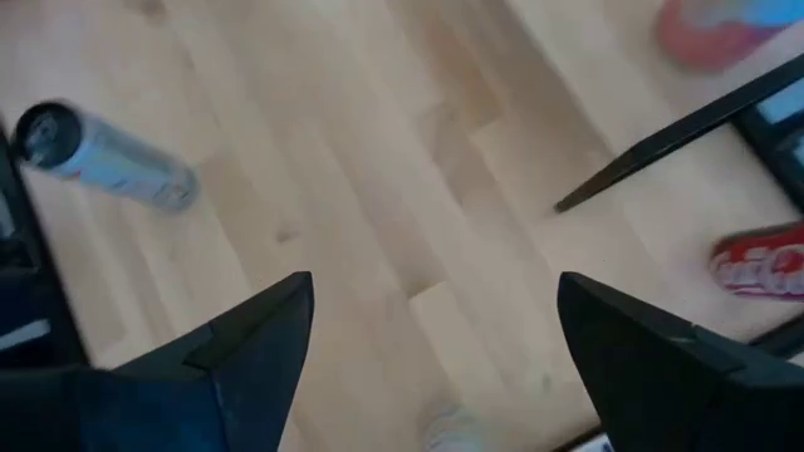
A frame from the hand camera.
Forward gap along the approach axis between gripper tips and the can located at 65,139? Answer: Around 213 mm to go.
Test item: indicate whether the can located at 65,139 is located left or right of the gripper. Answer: From what I can see, left.
